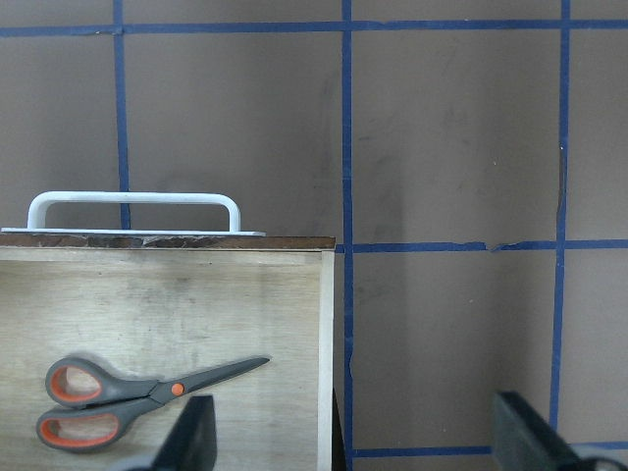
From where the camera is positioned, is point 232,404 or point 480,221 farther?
point 480,221

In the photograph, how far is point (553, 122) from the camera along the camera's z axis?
0.501 metres

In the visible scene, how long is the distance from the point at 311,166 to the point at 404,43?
0.166 meters

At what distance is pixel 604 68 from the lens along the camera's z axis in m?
0.498

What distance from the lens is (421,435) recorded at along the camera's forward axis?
0.528 meters

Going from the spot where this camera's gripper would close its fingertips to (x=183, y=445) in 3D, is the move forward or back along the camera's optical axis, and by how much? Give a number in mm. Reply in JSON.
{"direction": "back", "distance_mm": 45}

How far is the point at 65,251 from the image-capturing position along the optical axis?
33.4 centimetres

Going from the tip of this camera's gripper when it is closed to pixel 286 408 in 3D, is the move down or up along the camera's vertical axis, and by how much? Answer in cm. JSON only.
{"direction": "down", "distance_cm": 9.4}

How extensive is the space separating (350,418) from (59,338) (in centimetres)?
31.8

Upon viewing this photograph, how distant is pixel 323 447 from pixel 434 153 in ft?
1.048

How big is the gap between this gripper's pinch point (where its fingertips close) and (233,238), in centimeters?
19.4

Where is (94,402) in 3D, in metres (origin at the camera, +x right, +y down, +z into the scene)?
(-0.190, 0.144, 0.383)

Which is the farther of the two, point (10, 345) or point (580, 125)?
point (580, 125)

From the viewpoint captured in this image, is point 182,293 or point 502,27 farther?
point 502,27

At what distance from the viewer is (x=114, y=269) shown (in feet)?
1.299

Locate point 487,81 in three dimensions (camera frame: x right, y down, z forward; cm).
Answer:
(18.3, -16.5, 49.6)

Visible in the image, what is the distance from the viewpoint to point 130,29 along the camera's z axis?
48.4 cm

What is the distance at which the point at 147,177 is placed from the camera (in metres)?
0.498

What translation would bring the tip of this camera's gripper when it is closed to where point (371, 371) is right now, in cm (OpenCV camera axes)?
(4.9, 9.9, 36.1)

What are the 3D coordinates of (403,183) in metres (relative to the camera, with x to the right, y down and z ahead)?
(0.093, -0.054, 0.504)

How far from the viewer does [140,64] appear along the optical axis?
0.487 metres

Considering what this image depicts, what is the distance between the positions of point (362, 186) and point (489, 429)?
1.050 ft

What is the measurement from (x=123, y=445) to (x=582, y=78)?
0.591 meters

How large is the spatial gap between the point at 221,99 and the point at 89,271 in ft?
0.734

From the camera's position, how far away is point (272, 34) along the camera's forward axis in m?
0.488
